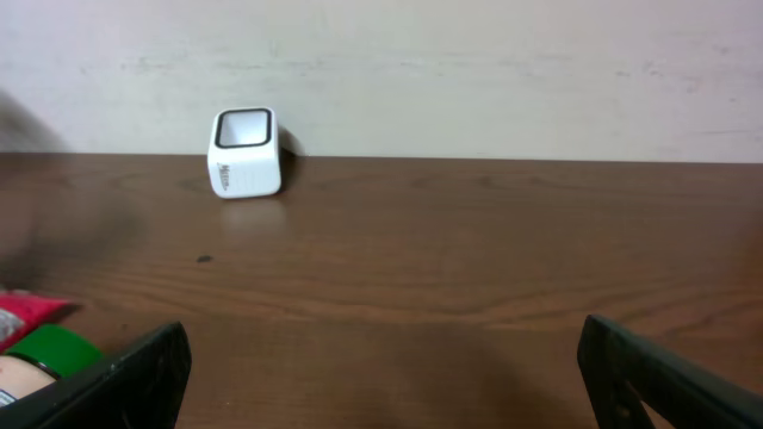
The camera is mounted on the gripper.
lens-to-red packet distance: 12 inches
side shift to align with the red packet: 11 inches left
